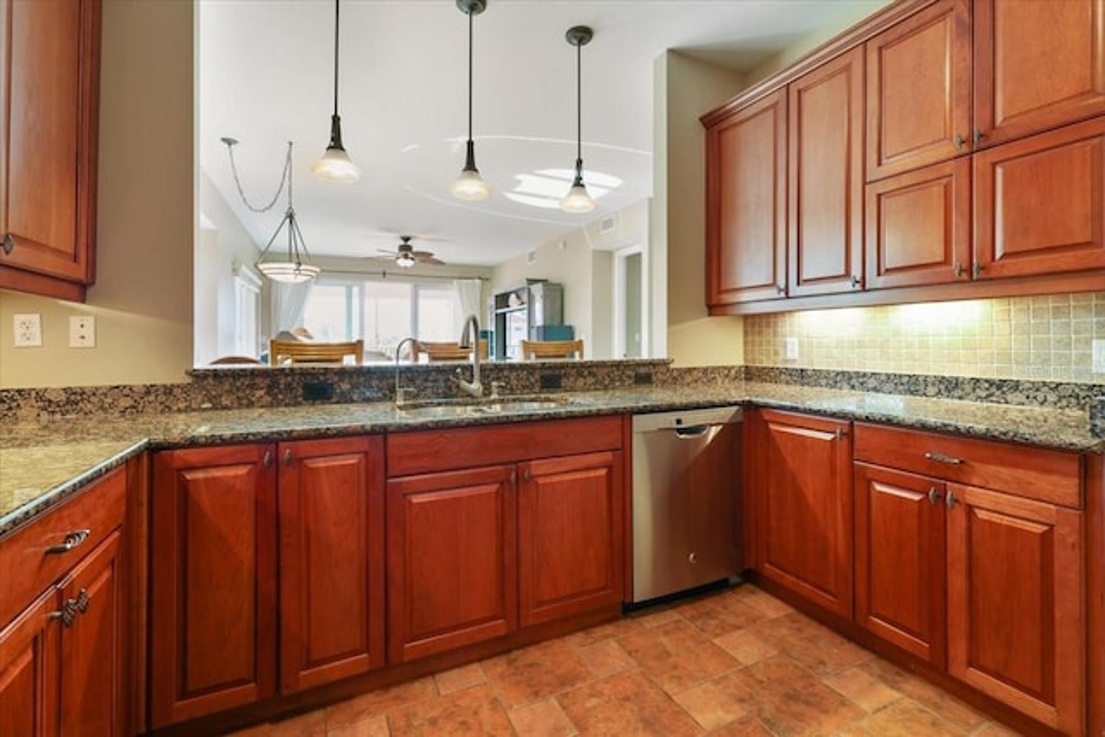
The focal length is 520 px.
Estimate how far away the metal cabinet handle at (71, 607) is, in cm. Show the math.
Endpoints: (50, 620), (86, 589)
Actual size ≈ 9.8 cm
Apparent size = √((86 − 50)² + (620 − 589)²) = 48 px
Distance from the camera = focal length × actual size / apparent size = 520 × 9.8 / 48 = 106.2 cm
